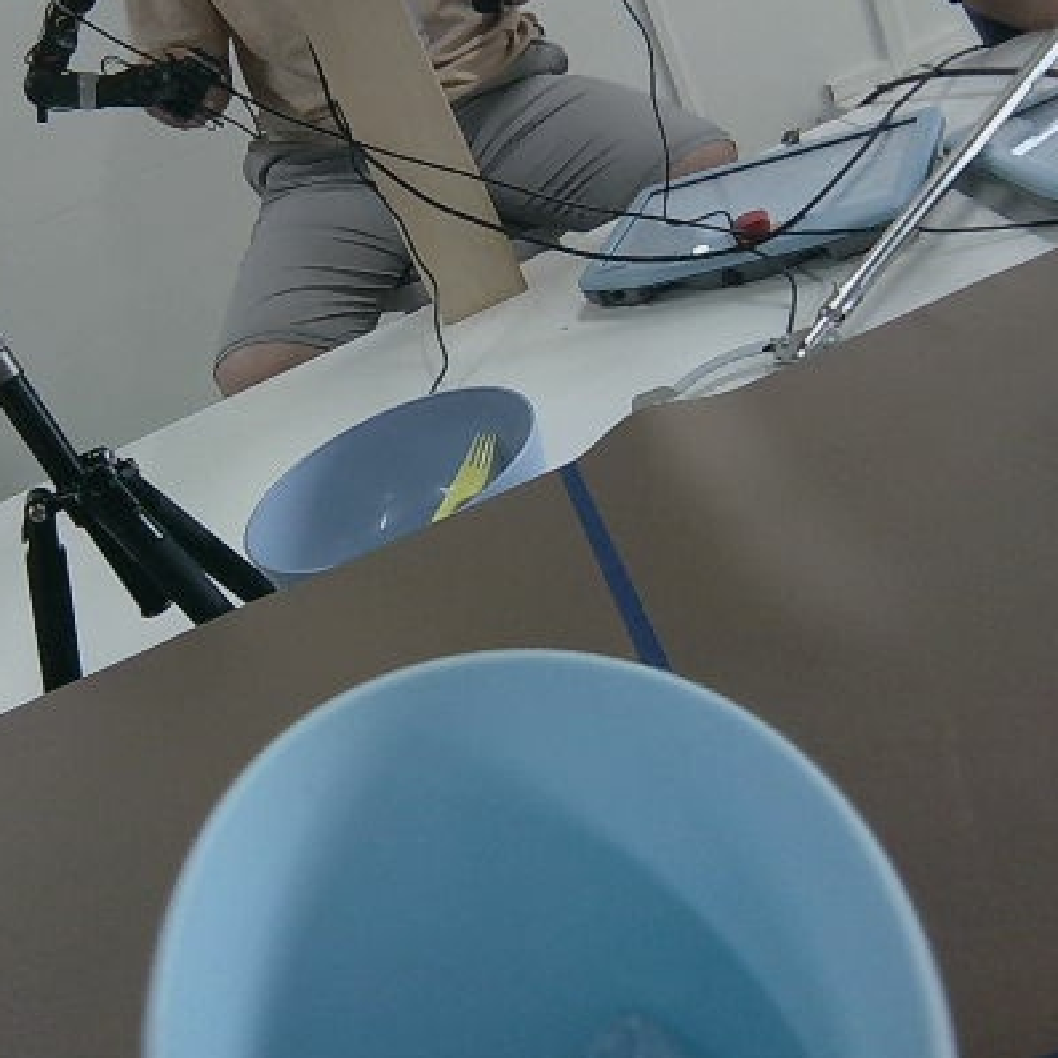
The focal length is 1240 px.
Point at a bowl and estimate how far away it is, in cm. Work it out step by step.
Location: (371, 483)
Opposite edges: (247, 541), (532, 409)
Size in pixels = sqrt((532 - 247)^2 + (541 - 409)^2) = 314 px
True size ≈ 19.4 cm
Distance from the camera = focal length * true size / size in pixels = 1240 * 19.4 / 314 = 76.6 cm
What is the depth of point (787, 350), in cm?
86.0
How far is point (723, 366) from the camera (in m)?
0.900
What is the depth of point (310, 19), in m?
1.118
